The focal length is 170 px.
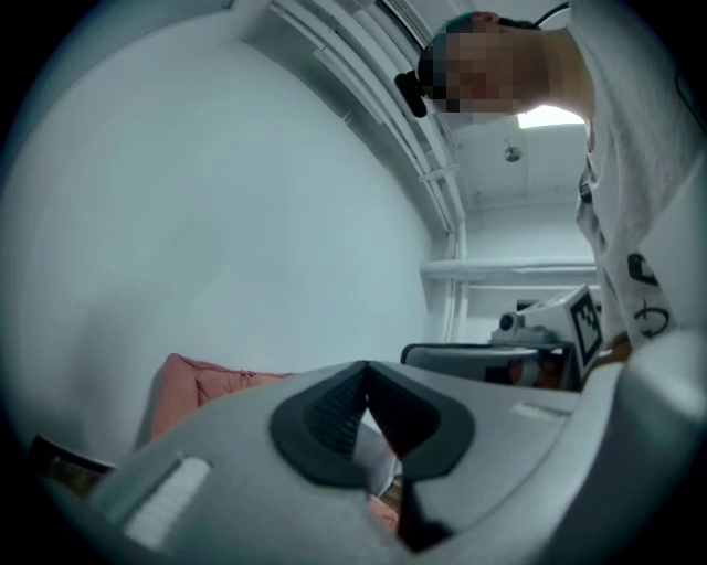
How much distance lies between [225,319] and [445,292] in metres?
2.150

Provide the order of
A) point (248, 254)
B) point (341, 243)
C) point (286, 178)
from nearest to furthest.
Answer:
point (248, 254) < point (286, 178) < point (341, 243)

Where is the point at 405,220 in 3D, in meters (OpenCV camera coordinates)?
(0.502, -0.675, 1.737)

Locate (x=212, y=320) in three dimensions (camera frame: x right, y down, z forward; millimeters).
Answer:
(-611, 163, 551)

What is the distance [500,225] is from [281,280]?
99.35 inches

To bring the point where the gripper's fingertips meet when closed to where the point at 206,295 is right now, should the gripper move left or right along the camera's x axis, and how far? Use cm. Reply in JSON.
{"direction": "left", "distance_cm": 63.2}

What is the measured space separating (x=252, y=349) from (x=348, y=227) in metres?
0.931

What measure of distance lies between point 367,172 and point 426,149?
72.6 centimetres

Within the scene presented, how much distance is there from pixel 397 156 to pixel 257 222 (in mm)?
1777

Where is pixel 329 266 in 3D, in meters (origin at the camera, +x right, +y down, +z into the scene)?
(-0.187, -0.093, 1.014)

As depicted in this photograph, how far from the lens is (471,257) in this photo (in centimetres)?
189.4

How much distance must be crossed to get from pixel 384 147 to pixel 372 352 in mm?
2027

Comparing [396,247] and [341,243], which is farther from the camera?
[396,247]

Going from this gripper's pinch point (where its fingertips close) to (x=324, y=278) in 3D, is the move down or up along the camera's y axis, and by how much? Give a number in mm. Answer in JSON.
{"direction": "up", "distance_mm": 70}

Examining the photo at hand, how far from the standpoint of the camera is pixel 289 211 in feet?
2.675

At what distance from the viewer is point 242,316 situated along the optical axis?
25.51 inches

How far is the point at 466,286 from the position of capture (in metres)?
1.839

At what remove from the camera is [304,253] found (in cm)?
88.7

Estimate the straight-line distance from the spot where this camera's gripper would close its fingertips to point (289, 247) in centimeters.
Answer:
83.8

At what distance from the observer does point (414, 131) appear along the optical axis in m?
1.343

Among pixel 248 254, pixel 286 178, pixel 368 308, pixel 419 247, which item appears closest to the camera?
pixel 248 254

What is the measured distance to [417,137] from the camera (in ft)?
4.565

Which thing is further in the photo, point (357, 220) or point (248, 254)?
point (357, 220)

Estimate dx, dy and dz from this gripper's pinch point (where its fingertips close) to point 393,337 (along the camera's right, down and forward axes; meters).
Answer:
(0.320, 0.491, 1.456)

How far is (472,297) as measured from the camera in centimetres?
191.1

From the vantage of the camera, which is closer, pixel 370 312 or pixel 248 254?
pixel 248 254

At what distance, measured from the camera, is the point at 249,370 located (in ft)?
2.111
